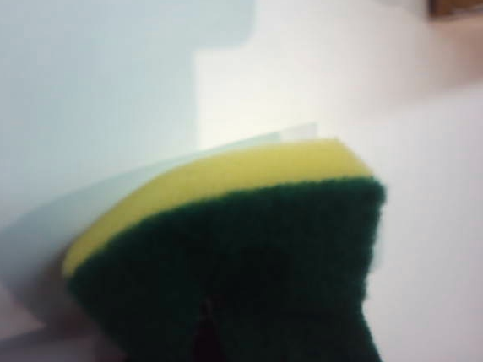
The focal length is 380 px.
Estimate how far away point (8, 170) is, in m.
0.081
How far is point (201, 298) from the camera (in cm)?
7.7
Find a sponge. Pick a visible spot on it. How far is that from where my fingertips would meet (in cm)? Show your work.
Where the fingertips would meet: at (182, 314), depth ≈ 9.5 cm
Sponge: at (260, 233), depth ≈ 8.1 cm
Forward = object depth − fingertip depth = 8.1 − 9.5 = -1.4 cm
Right of the fingertips ≈ 1.8 cm
Down from the fingertips ≈ -2.2 cm
Distance = √(forward² + right² + down²) = √((-1.4)² + 1.8² + (-2.2)²) = 3.2 cm
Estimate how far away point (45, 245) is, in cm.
8.6
